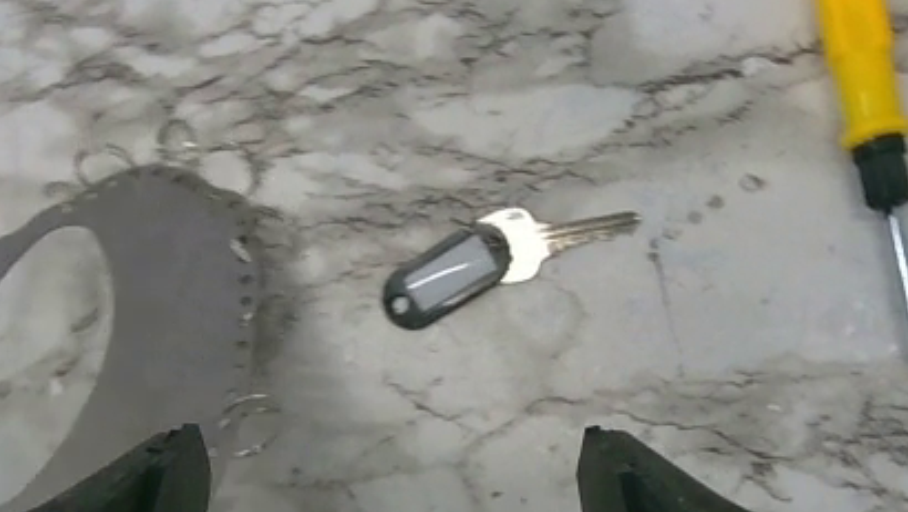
(1) Viewing this photo upside down, on which side of the yellow-handled screwdriver @ x=853, y=12 does the key @ x=472, y=267 appear: right or left? Answer in JSON.
Solution: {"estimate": "right"}
(2) If someone who confuses left with right were asked to point at the object on the left here, which would they point at, the key @ x=472, y=267 or the yellow-handled screwdriver @ x=853, y=12? Answer in JSON.
Solution: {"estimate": "the yellow-handled screwdriver"}
(3) If paint floods the photo upward from the bottom, does the yellow-handled screwdriver @ x=853, y=12 stay clear of it longer than the key @ x=472, y=267? Answer in JSON.
Solution: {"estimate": "yes"}
